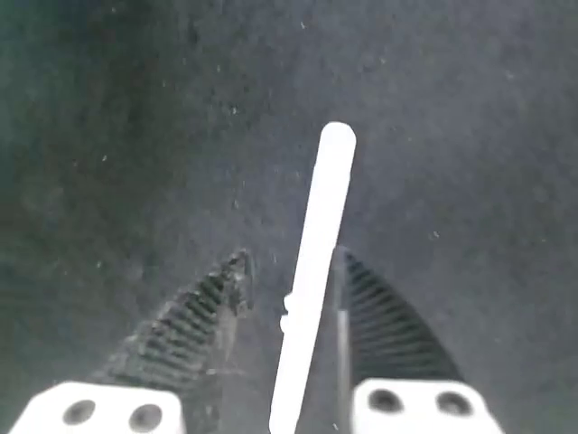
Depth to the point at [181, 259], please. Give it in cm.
Depth: 16.5cm.
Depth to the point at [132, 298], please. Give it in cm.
Depth: 17.2cm.
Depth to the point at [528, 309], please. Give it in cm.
Depth: 17.3cm.
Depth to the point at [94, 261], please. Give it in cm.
Depth: 16.5cm.
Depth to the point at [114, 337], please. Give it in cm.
Depth: 17.9cm.
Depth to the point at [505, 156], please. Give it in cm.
Depth: 14.9cm.
